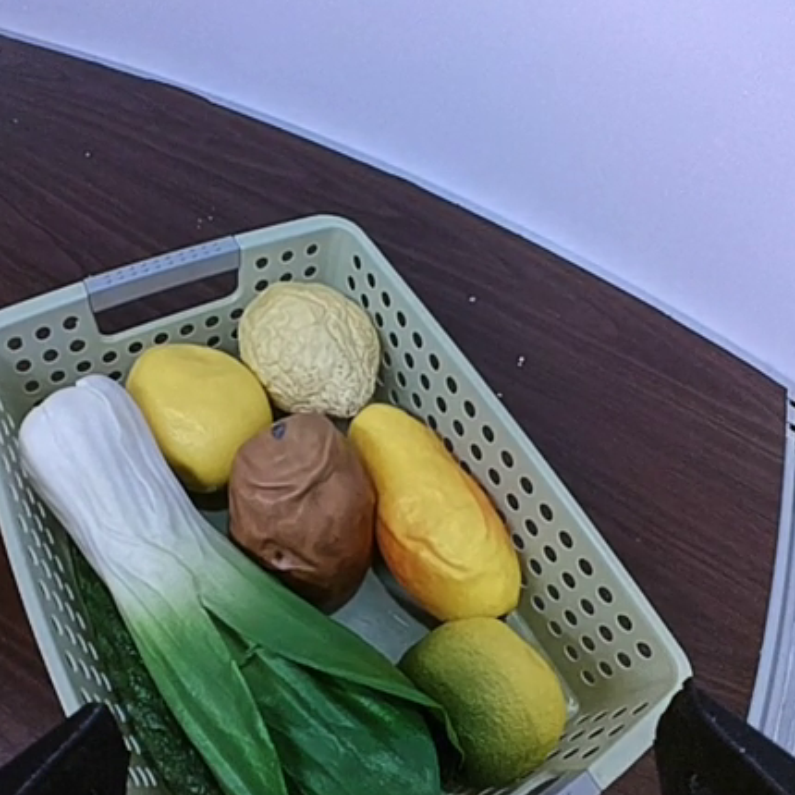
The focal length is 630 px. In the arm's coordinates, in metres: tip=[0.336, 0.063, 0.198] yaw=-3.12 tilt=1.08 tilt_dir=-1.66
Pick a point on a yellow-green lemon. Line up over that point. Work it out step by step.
Yellow-green lemon: pixel (489, 696)
Going straight down, the gripper lands at: (326, 778)
Offset right in the picture ≈ 0.058 m
Offset up in the picture ≈ 0.031 m
Picture right, in the arm's axes = (cos(yaw), sin(yaw)) = (cos(-3.12), sin(-3.12)) = (-1.000, -0.022)
Picture up, in the arm's axes = (-sin(yaw), cos(yaw)) = (0.022, -1.000)
Move = offset right × picture right + offset up × picture up = 0.058 × (-1.000, -0.022) + 0.031 × (0.022, -1.000) = (-0.057, -0.032) m
Target = tip + move = (0.336, 0.063) + (-0.057, -0.032) = (0.279, 0.031) m
Distance to move = √((-0.057)² + (-0.032)²) = 0.065 m
Lined up to begin with (within 0.02 m)? 0.065 ≥ 0.02, so no
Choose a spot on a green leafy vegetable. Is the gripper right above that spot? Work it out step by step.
Green leafy vegetable: pixel (193, 596)
Going straight down, the gripper lands at: (326, 778)
Offset right in the picture ≈ -0.051 m
Offset up in the picture ≈ 0.060 m
Picture right, in the arm's axes = (cos(yaw), sin(yaw)) = (cos(-3.12), sin(-3.12)) = (-1.000, -0.022)
Picture up, in the arm's axes = (-sin(yaw), cos(yaw)) = (0.022, -1.000)
Move = offset right × picture right + offset up × picture up = -0.051 × (-1.000, -0.022) + 0.060 × (0.022, -1.000) = (0.052, -0.059) m
Target = tip + move = (0.336, 0.063) + (0.052, -0.059) = (0.388, 0.004) m
Distance to move = √(0.052² + (-0.059)²) = 0.079 m
Lined up (within 0.02 m)? 0.079 ≥ 0.02, so no
